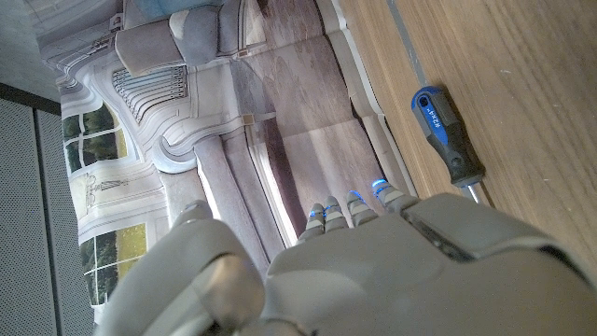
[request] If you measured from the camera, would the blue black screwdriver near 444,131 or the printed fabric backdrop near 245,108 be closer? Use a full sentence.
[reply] The blue black screwdriver near 444,131 and the printed fabric backdrop near 245,108 differ in depth, and the closer of them is the blue black screwdriver.
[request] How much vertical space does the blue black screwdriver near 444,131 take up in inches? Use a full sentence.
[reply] As it sits, the blue black screwdriver near 444,131 is 1.3 inches tall.
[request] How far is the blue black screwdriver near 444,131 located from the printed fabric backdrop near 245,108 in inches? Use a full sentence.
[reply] A straight line from the blue black screwdriver near 444,131 to the printed fabric backdrop near 245,108 would be 14.3 inches long.
